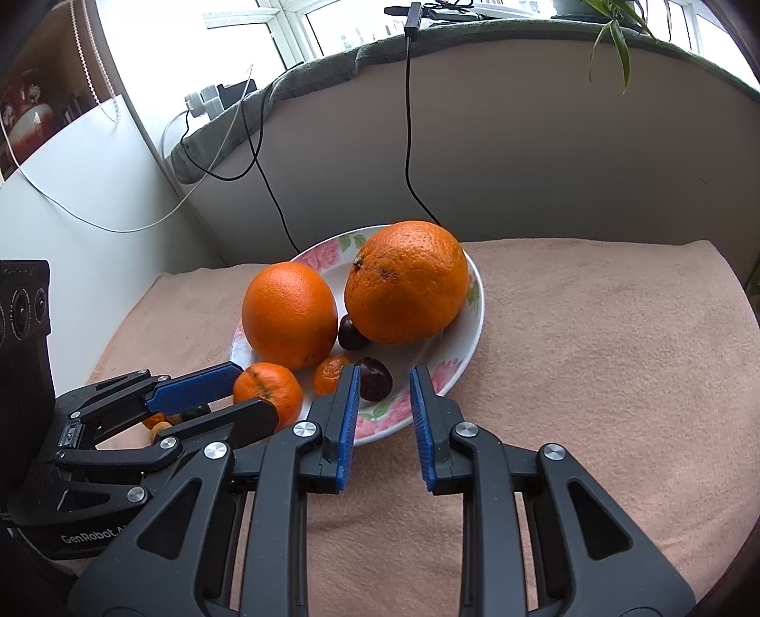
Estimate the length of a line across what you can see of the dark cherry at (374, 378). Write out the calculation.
True size ≈ 2.4 cm
Opposite edges: (372, 358), (378, 401)
Size in the image = √((378 − 372)² + (401 − 358)²) = 43 px
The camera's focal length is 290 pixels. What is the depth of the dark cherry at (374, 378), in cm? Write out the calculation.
Depth = focal length × true size ÷ size in the image = 290 × 2.4 ÷ 43 = 16.2 cm
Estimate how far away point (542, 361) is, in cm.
14.9
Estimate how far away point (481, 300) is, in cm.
15.3
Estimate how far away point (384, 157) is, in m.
0.331
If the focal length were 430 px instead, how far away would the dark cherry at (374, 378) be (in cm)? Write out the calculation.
Depth = focal length × true size ÷ size in the image = 430 × 2.4 ÷ 43 = 24.0 cm
